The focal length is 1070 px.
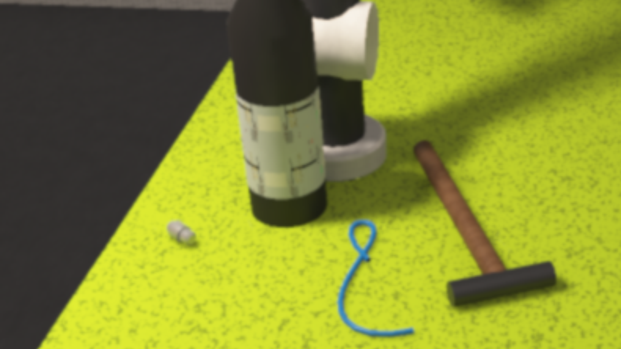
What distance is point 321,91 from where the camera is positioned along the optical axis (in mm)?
1233

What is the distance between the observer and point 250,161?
117.2 cm

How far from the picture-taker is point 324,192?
121.1cm

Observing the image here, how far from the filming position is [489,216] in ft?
3.906

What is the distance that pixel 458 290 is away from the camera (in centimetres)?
104.9

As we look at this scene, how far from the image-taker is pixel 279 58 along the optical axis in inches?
42.78

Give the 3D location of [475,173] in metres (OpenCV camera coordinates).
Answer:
(0.197, -0.001, 1.265)

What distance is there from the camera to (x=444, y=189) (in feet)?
3.939

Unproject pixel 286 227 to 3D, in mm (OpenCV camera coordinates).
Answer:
(-26, 59, 1199)

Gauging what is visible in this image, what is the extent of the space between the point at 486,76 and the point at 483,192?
0.286 m

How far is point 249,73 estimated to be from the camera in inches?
43.41

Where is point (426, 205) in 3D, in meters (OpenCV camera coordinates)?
(0.133, 0.035, 1.218)

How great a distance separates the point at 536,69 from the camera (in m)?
1.472
